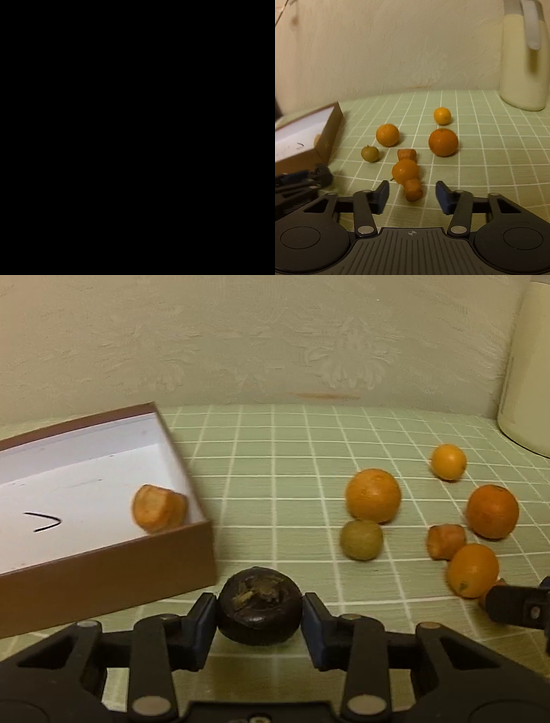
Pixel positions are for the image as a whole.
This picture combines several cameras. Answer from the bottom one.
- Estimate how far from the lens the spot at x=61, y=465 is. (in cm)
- 32.0 cm
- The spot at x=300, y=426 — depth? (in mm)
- 393 mm
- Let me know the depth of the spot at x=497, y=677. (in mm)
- 61 mm
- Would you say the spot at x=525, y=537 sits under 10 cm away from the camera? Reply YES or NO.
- NO
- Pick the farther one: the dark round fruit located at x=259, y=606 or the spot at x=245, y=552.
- the spot at x=245, y=552
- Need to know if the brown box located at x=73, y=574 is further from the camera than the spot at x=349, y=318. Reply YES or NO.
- NO
